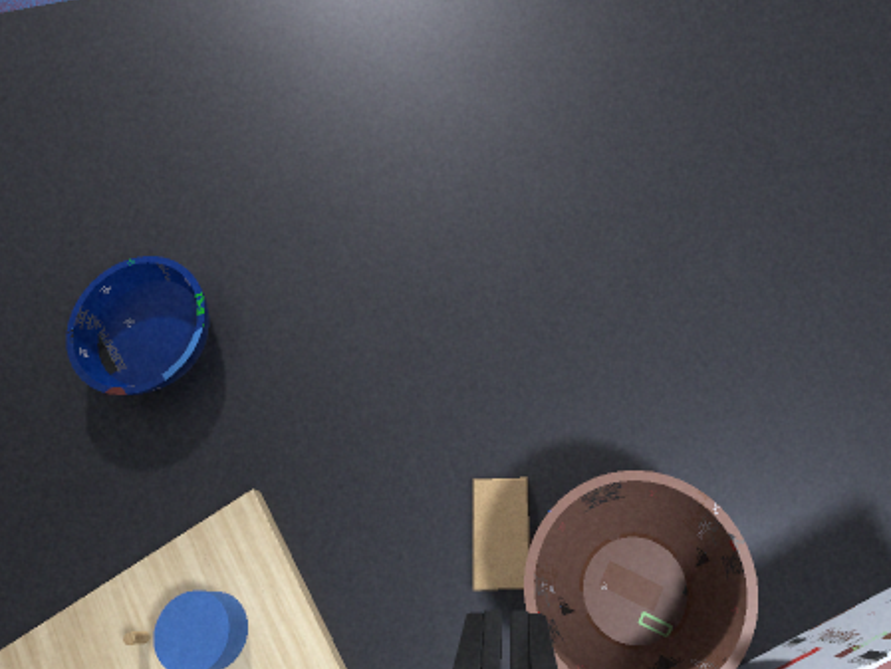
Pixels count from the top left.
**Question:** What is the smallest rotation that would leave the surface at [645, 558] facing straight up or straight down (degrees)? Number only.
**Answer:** 0

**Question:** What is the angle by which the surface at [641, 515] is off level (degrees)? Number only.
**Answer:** 74

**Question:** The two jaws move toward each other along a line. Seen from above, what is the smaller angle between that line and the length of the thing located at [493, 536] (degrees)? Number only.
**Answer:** 88

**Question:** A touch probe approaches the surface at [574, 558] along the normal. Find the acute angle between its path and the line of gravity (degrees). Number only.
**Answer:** 73

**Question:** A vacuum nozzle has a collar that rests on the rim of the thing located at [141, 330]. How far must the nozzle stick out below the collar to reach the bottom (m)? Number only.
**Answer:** 0.016

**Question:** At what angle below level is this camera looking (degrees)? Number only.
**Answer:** 68

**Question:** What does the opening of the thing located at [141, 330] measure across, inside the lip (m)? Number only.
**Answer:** 0.080

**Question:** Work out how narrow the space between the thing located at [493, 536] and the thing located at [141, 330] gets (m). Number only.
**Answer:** 0.183

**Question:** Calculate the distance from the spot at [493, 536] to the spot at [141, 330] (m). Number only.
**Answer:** 0.256

